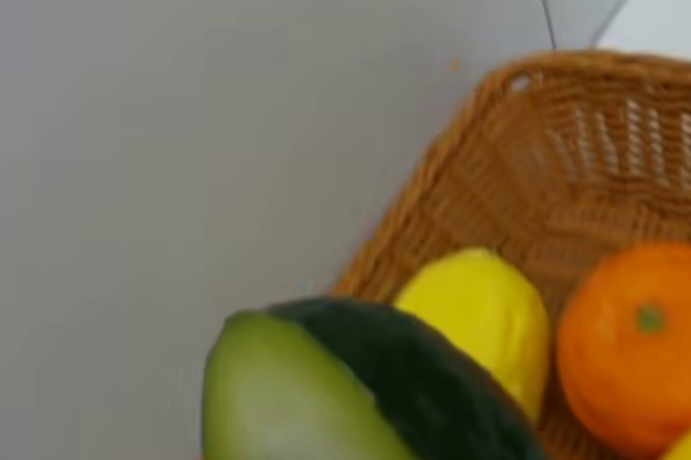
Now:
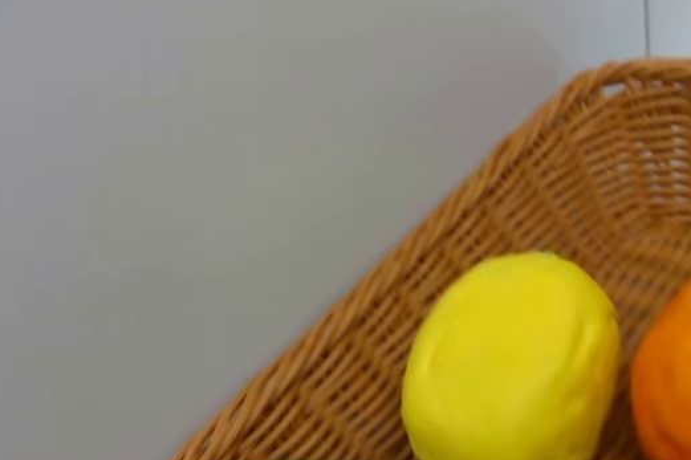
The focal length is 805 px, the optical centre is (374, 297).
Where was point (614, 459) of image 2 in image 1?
[555, 415]
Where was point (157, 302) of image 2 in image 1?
[155, 354]
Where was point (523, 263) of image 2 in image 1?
[456, 269]
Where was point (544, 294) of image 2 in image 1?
[476, 297]
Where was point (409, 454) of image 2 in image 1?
hidden
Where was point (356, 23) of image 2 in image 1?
[284, 88]
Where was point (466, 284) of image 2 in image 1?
[411, 293]
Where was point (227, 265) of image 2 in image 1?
[208, 310]
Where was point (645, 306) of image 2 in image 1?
[570, 276]
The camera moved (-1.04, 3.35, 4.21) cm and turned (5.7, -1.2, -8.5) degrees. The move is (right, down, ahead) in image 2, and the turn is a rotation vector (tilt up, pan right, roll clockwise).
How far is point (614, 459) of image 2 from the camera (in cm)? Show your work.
Match in image 1: (555, 415)
Lens distortion: small
Without the rotation = (555, 415) rotated by (-5.7, 1.2, 8.5) degrees = (551, 526)
Disparity in y = 526 - 459 = 67 px
Pixels from centre = 526 - 297 = 229 px
Depth = (focal length * move down - pixels from centre * move ahead) / disparity = (805 * 3.35 - 229 * 4.21) / 67 = (2696.75 - 964.09) / 67 = 1732.66 / 67 = 25.9 cm
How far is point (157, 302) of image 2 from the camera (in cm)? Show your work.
Match in image 1: (155, 354)
Lens distortion: small
Without the rotation = (155, 354) rotated by (-5.7, 1.2, 8.5) degrees = (159, 402)
Disparity in y = 402 - 302 = 100 px
Pixels from centre = 402 - 297 = 105 px
Depth = (focal length * move down - pixels from centre * move ahead) / disparity = (805 * 3.35 - 105 * 4.21) / 100 = (2696.75 - 442.05) / 100 = 2254.7 / 100 = 22.5 cm
